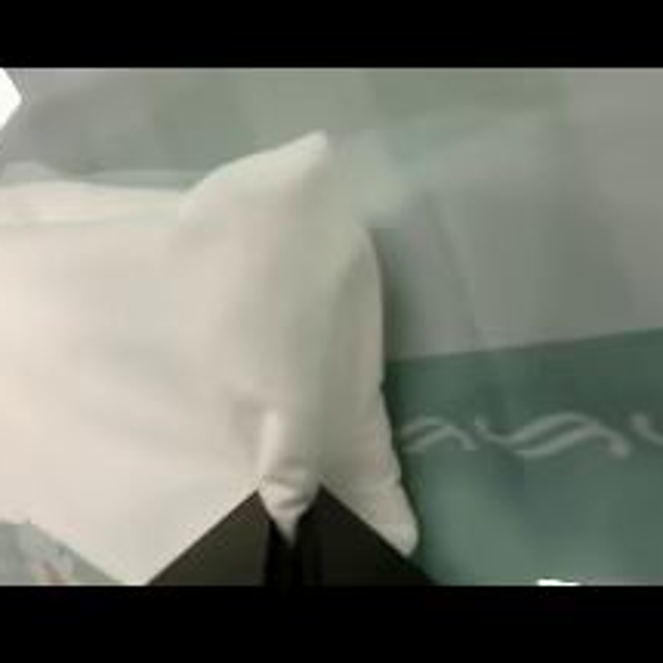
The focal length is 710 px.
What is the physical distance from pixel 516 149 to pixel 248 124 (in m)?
0.073

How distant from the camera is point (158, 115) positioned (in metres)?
0.198

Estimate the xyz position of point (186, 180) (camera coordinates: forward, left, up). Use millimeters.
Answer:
(198, 41, 42)

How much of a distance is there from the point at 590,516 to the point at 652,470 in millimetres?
17

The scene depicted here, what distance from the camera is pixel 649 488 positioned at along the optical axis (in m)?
0.131

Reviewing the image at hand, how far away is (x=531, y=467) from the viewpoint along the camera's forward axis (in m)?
0.148

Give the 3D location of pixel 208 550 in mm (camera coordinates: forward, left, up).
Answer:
(141, 25, -45)

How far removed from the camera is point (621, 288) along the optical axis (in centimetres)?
12.0

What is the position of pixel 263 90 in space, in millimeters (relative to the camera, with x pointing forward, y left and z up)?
(164, 16, 55)

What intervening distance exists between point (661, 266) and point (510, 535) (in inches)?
2.72

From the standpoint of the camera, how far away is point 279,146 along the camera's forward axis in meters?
0.168

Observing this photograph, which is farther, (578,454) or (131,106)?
(131,106)

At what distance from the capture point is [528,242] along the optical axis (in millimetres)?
129

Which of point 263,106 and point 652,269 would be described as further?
point 263,106

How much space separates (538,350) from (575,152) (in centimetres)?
3.8

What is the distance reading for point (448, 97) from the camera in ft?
0.430

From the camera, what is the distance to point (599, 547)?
0.141 m

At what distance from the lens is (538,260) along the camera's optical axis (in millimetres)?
129

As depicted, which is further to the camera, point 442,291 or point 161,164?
point 161,164
